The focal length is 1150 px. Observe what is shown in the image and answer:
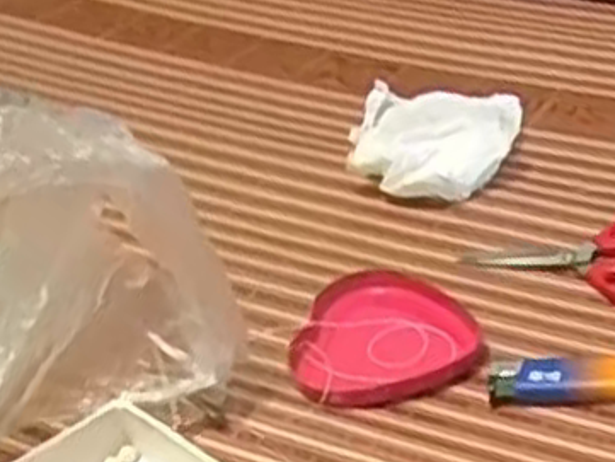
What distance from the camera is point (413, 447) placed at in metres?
0.503

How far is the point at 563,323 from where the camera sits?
0.571 metres

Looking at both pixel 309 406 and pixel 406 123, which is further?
pixel 406 123

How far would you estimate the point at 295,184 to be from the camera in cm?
72.9

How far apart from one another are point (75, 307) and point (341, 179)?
22.9 centimetres

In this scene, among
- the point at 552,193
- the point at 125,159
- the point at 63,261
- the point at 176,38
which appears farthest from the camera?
the point at 176,38

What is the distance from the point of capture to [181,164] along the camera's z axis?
769mm

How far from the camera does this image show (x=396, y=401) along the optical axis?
53.6 cm

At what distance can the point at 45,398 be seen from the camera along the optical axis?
0.562m

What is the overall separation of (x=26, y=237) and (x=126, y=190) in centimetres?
7.3

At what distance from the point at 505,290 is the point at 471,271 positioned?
0.078 feet

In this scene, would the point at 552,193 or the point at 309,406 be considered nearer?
the point at 309,406

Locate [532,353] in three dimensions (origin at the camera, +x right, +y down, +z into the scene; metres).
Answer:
(0.109, 0.059, 0.552)

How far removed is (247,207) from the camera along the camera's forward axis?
0.720 m

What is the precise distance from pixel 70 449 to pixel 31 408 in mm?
52

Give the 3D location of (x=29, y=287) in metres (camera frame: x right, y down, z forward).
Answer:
(-0.127, 0.026, 0.549)

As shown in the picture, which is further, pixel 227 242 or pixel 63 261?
pixel 227 242

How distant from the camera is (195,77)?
0.868 meters

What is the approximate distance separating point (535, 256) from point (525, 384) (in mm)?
124

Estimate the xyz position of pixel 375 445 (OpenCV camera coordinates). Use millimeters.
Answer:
(30, 95, 506)

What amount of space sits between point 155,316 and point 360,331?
0.104m

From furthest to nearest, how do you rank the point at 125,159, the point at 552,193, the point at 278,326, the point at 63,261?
the point at 552,193
the point at 278,326
the point at 63,261
the point at 125,159

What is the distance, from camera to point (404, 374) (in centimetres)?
55.0
